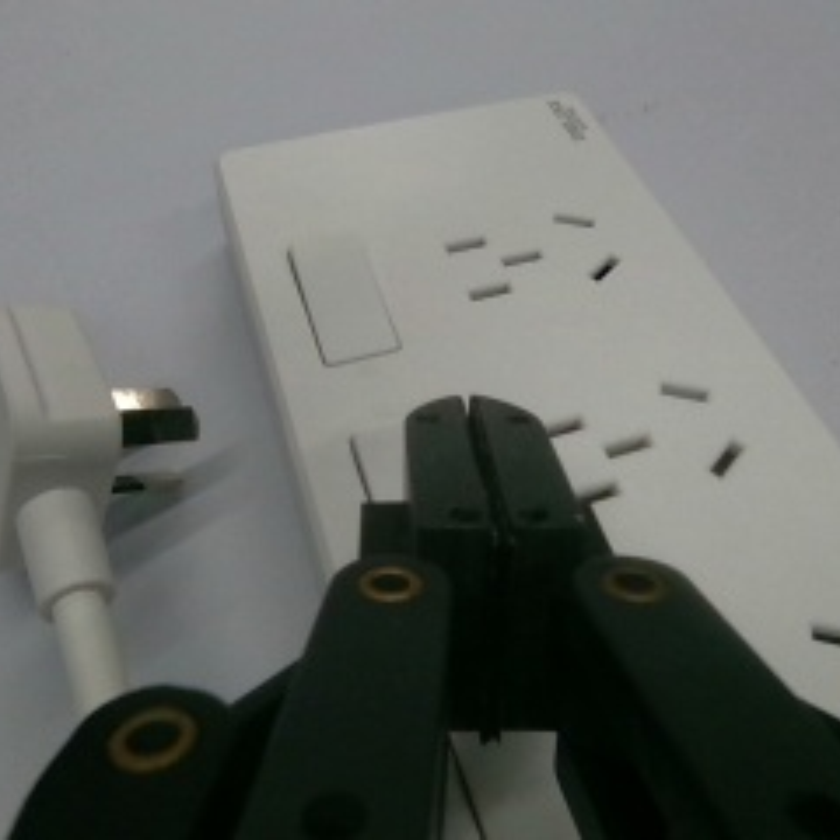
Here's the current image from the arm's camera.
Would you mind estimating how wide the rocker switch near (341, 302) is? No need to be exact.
14mm

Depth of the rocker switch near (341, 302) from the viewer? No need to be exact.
138mm

